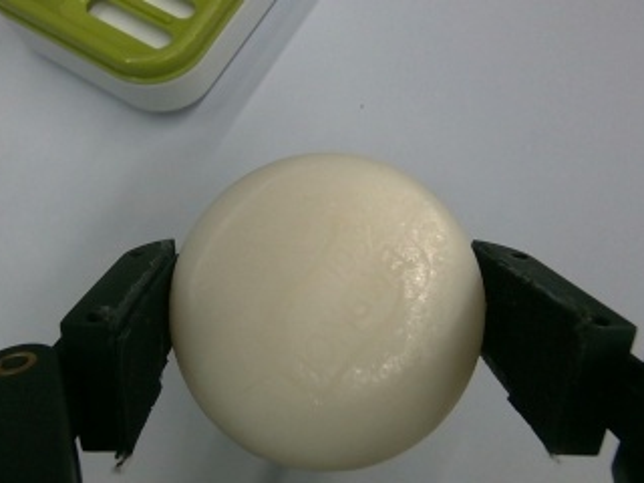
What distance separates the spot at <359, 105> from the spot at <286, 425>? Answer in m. 0.145
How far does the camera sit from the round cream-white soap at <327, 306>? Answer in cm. 7.9
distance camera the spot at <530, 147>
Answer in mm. 189
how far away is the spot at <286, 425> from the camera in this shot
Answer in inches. 3.0
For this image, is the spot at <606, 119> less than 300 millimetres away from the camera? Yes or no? yes
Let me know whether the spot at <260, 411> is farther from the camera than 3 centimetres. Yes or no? yes
